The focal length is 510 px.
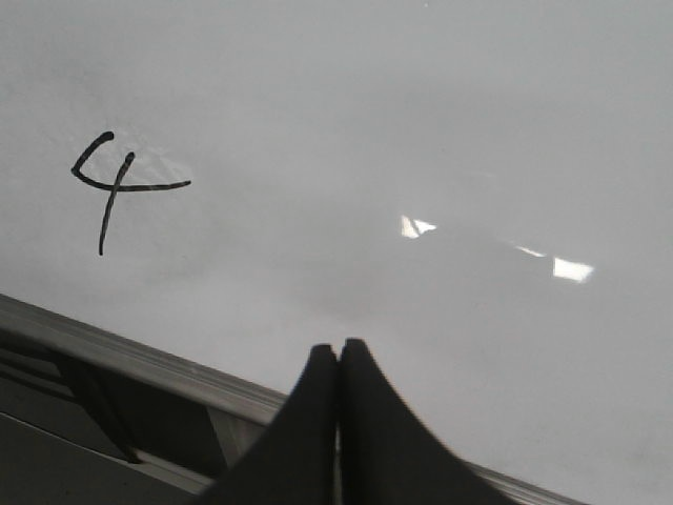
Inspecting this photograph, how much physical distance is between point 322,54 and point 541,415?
0.645ft

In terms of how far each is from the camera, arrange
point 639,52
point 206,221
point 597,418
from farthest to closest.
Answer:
point 206,221
point 597,418
point 639,52

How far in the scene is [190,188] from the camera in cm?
27.0

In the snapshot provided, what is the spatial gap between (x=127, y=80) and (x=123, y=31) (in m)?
0.03

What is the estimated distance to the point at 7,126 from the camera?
0.29 meters

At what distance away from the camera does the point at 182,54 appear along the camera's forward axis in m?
0.26

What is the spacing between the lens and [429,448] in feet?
0.24

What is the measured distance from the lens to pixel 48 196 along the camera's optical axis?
11.52 inches

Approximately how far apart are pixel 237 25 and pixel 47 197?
146 mm

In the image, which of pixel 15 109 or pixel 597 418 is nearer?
pixel 597 418

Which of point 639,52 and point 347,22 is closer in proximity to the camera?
point 639,52

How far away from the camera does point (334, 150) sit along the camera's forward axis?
0.816 feet

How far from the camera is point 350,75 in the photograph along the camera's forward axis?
0.795 ft

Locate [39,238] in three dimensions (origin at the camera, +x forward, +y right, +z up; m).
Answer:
(0.297, -0.173, 0.002)

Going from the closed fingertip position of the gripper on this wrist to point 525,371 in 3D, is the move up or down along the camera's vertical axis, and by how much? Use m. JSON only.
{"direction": "down", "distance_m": 0.028}

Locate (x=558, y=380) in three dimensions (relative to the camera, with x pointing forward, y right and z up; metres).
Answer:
(0.236, 0.099, -0.063)

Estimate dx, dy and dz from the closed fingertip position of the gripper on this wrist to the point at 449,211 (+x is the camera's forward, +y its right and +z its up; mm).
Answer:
(121, 50, 46)

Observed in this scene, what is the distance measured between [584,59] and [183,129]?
0.19 meters

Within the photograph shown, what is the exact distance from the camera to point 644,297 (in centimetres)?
22.3

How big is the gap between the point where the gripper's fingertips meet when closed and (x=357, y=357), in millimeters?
15

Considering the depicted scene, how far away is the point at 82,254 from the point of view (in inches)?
11.47

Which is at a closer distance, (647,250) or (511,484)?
(647,250)

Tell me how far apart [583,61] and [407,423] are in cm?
19.5

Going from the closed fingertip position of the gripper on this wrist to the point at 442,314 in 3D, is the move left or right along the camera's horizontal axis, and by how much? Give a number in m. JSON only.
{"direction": "right", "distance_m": 0.048}

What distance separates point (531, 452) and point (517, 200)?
118 millimetres

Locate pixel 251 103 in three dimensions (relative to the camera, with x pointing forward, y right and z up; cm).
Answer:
(25.6, -4.4, 6.8)

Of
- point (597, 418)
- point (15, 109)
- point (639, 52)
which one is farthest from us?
point (15, 109)
